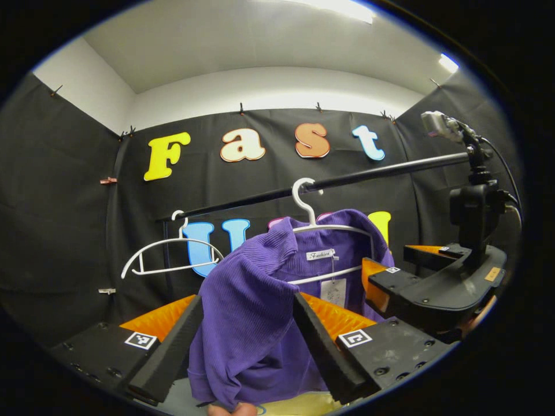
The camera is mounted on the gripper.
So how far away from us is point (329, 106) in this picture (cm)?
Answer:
About 111.8 cm
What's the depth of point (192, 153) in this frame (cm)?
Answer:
About 89.8 cm
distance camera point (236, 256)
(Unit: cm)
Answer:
About 25.6 cm
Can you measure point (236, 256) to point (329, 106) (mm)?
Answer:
About 1340 mm
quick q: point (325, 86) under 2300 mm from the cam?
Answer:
Yes
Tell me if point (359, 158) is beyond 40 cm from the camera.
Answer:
Yes
